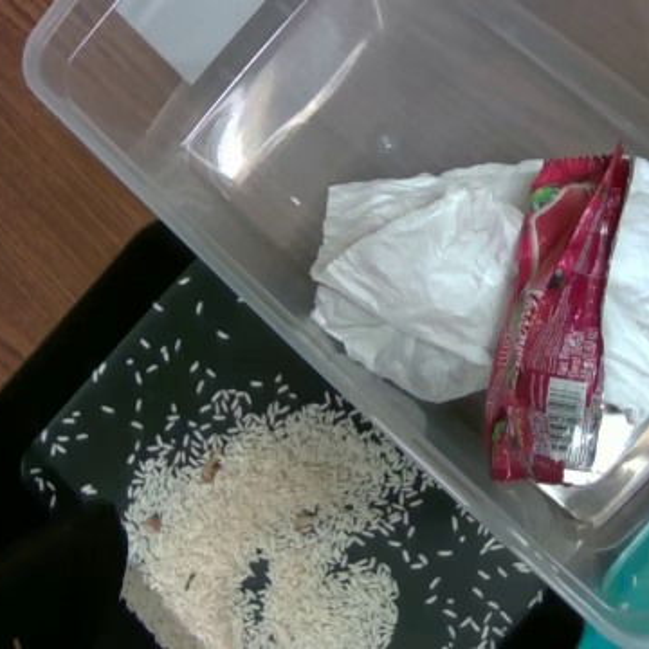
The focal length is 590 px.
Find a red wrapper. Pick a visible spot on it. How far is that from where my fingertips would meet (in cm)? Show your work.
Where the fingertips would meet: at (401, 533), depth: about 9.5 cm
Red wrapper: at (543, 397), depth: about 23.9 cm
Ahead = object depth - fingertip depth = 23.9 - 9.5 = 14.4 cm
Right of the fingertips: about 5.7 cm
Down from the fingertips: about -0.4 cm
Total distance = sqrt(ahead^2 + right^2 + down^2) = sqrt(14.4^2 + 5.7^2 + (-0.4)^2) = 15.5 cm
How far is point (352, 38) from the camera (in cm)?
31.3
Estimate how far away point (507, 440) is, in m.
0.204
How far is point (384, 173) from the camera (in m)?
0.305
